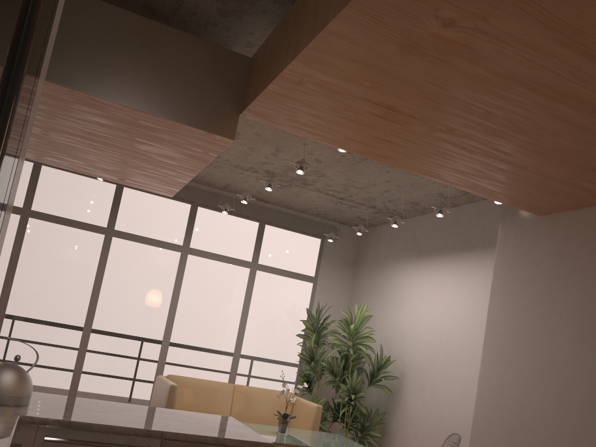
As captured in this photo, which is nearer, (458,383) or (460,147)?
(460,147)

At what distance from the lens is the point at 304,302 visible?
8.54m

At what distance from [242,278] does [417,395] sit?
2.98 metres

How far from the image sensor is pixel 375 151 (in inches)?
156

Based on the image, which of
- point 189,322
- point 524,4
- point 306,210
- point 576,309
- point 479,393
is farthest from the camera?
point 306,210

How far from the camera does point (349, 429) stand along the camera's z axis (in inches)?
282

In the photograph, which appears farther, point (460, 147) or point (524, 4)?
point (460, 147)

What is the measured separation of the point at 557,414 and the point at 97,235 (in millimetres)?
5828

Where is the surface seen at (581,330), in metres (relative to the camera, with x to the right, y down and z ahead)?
(2.00, 0.75, 4.01)

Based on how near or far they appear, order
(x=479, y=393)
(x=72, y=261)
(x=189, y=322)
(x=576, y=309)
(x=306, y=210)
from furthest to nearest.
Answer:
(x=306, y=210)
(x=189, y=322)
(x=72, y=261)
(x=479, y=393)
(x=576, y=309)

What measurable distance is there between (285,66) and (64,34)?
136cm

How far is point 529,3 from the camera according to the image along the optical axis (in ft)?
7.22

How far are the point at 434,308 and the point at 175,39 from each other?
450 centimetres

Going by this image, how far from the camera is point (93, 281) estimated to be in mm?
7435

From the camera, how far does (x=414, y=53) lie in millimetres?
2679

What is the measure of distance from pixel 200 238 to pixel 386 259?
8.67ft

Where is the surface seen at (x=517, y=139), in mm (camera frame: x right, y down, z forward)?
(1264, -481, 3355)

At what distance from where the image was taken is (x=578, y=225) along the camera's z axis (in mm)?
4295

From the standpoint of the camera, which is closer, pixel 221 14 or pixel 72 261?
pixel 221 14

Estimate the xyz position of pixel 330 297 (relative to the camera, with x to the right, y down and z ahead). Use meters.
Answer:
(0.50, 1.14, 8.73)

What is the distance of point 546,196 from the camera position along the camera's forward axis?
165 inches

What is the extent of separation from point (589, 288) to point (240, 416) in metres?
4.21

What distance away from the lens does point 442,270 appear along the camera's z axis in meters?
6.87
